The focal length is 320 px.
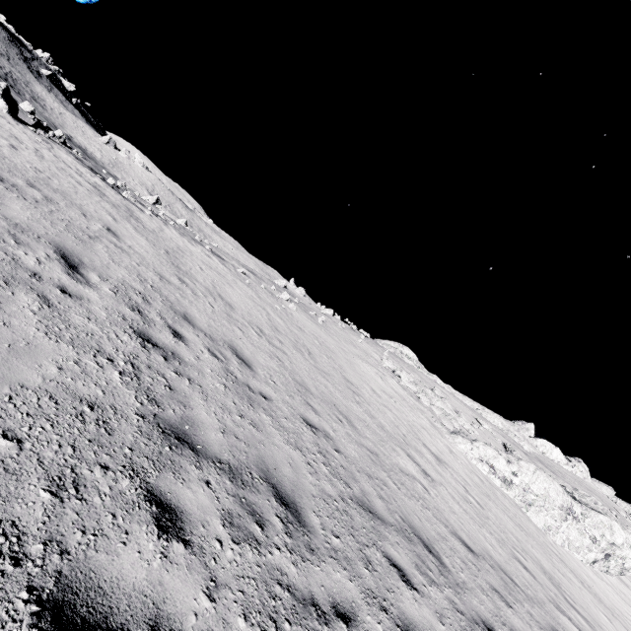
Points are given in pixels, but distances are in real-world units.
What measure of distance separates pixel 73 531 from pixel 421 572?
5677 mm

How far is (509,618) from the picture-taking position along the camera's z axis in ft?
21.3

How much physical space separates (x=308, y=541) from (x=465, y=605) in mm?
3947

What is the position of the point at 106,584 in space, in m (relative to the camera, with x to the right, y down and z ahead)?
(-1.44, 1.86, 2.18)

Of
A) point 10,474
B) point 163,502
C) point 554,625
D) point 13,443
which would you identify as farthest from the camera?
point 554,625

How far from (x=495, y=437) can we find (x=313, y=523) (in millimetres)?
24776

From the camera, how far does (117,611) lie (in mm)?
2100

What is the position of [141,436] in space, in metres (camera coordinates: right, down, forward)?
(-1.97, 1.37, 3.57)

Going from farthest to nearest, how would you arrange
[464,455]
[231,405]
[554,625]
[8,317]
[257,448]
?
[464,455]
[554,625]
[231,405]
[257,448]
[8,317]

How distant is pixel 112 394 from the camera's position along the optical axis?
3.79m

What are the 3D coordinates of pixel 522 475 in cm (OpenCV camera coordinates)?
(1106, 858, 1689)

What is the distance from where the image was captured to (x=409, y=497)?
8.22 meters

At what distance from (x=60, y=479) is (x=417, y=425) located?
1586 cm

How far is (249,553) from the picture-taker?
10.8ft

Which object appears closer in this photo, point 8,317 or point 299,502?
point 8,317

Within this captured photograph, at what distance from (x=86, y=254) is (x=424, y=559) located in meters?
9.17

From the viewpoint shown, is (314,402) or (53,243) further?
(314,402)

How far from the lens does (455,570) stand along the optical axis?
657cm

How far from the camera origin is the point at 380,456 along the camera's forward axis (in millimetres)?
9266

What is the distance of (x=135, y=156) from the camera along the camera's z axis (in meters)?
78.9

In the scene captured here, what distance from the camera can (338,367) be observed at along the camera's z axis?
593 inches

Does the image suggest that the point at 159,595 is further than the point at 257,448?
No

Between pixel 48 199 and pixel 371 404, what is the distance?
496 inches
